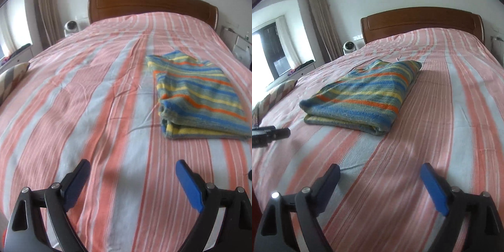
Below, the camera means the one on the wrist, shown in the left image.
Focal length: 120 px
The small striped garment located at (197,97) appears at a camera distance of 166 mm.
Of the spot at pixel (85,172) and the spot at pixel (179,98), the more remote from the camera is the spot at pixel (179,98).
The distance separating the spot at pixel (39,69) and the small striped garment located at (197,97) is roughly 518 mm.
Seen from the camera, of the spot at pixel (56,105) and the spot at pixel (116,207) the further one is the spot at pixel (56,105).
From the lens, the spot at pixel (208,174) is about 112 mm away.
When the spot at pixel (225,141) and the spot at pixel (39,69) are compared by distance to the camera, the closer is the spot at pixel (225,141).
